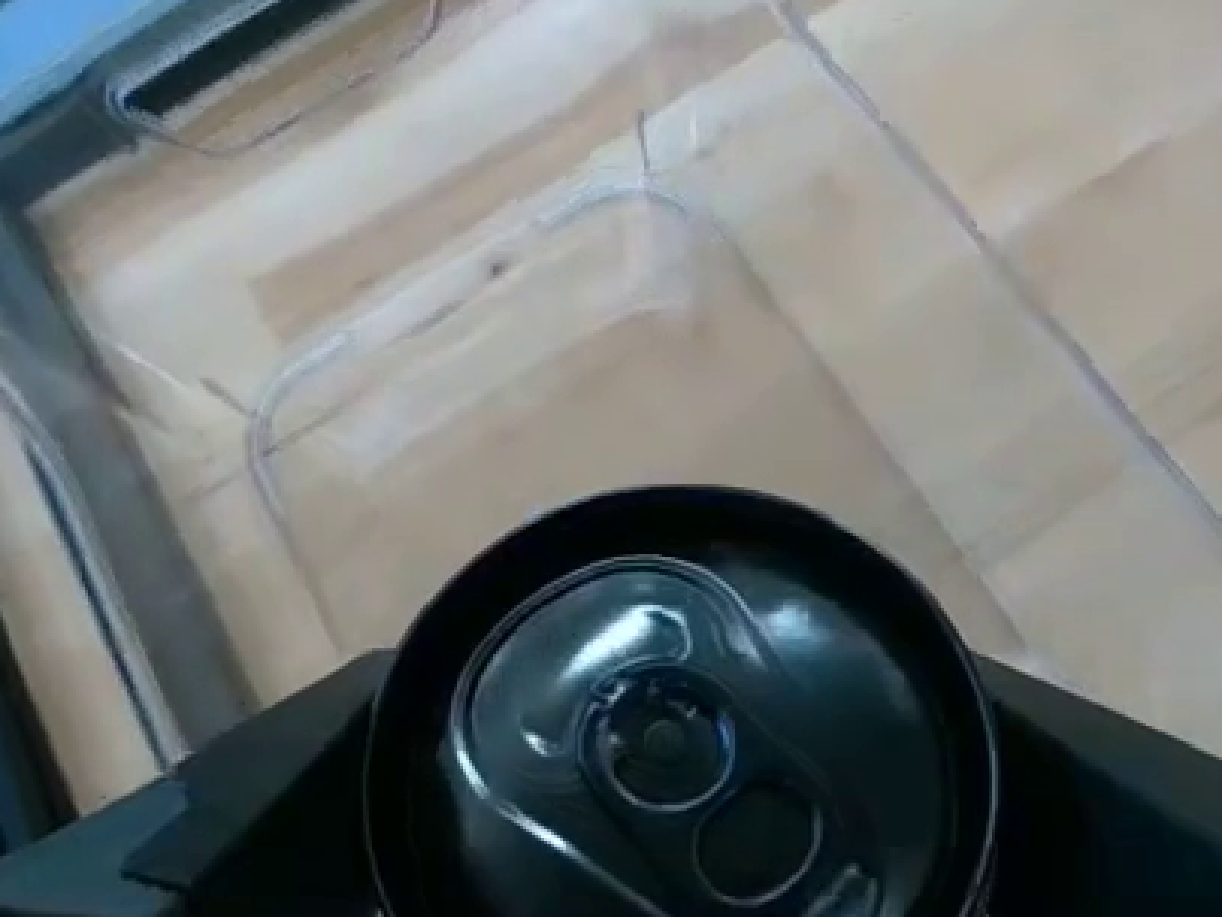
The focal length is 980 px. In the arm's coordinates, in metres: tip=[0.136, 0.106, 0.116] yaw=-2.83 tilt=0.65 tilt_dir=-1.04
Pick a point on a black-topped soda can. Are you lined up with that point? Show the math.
Black-topped soda can: pixel (679, 730)
Going straight down, the gripper lands at: (687, 699)
Error right in the image ≈ 0.002 m
Error up in the image ≈ -0.005 m
Image right, in the arm's axes = (cos(yaw), sin(yaw)) = (cos(-2.83), sin(-2.83)) = (-0.952, -0.307)
Image up, in the arm's axes = (-sin(yaw), cos(yaw)) = (0.307, -0.952)
Move = error right · image right + error up · image up = 0.002 · (-0.952, -0.307) + (-0.005) · (0.307, -0.952) = (-0.003, 0.004) m
Goal = tip + move = (0.136, 0.106) + (-0.003, 0.004) = (0.133, 0.110) m
Distance to move = √((-0.003)² + 0.004²) = 0.005 m
Lined up (within 0.02 m)? 0.005 < 0.02, so yes
